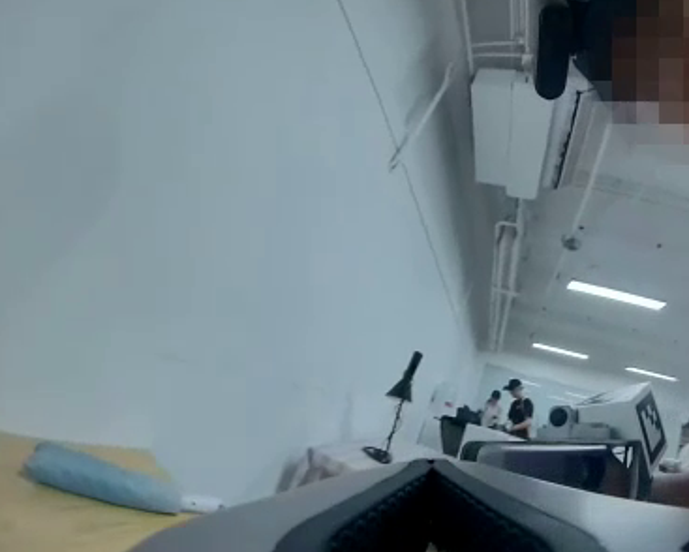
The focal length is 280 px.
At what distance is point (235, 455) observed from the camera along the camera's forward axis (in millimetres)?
863

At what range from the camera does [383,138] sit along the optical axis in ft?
4.238

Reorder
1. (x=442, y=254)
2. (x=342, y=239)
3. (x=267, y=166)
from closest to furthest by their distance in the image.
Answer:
(x=267, y=166) < (x=342, y=239) < (x=442, y=254)

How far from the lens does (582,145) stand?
5.000 ft

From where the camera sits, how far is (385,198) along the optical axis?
141.5 centimetres

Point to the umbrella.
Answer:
(104,477)

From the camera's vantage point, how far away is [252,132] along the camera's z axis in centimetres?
77.9

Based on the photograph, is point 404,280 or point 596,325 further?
point 596,325

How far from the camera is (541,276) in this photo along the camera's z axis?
4120 mm

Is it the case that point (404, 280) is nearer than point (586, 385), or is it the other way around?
point (404, 280)

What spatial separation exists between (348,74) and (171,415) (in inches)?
48.73

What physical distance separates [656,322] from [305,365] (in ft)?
20.115

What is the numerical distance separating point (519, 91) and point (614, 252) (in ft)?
10.232

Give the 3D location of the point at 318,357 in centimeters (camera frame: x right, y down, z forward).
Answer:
(-11.9, 34.2, 119.4)

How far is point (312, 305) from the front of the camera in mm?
1121

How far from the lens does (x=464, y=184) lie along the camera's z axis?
240.3 centimetres

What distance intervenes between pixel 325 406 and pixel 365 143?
119.2 centimetres

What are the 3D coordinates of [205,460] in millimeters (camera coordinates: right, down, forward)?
(-460, 541, 768)
